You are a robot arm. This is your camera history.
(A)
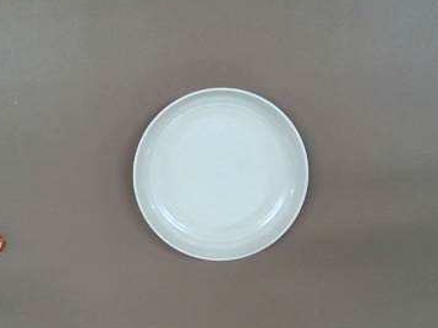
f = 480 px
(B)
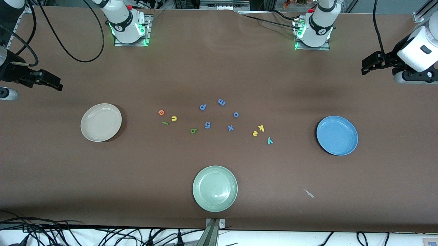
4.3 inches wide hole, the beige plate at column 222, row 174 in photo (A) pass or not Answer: No
